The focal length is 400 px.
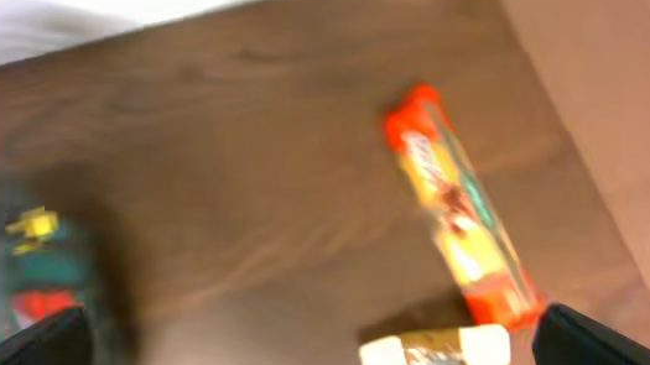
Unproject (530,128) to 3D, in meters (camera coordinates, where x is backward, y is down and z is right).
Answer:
(-0.562, -0.075, 0.285)

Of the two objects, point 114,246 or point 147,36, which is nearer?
point 114,246

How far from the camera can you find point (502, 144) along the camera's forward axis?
1.802ft

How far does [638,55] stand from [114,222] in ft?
2.037

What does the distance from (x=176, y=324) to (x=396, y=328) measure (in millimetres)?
254

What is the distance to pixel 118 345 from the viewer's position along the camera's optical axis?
0.419 m

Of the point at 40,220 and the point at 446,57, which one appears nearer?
the point at 40,220

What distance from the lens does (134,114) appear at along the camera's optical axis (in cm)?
49.3

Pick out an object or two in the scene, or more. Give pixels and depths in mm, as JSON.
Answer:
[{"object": "orange pack", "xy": [458, 220], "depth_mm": 481}]

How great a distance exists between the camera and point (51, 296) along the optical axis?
1.119ft

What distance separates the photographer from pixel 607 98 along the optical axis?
499mm

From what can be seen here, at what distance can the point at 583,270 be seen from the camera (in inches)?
20.56

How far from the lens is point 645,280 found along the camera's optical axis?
528 millimetres

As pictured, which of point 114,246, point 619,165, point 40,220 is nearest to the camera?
point 40,220

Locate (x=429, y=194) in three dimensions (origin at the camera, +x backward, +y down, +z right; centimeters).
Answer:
(-48.9, 1.5, 12.6)

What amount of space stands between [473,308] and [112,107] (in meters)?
0.501

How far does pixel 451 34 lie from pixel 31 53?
1.811 feet

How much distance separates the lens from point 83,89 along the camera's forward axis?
492mm
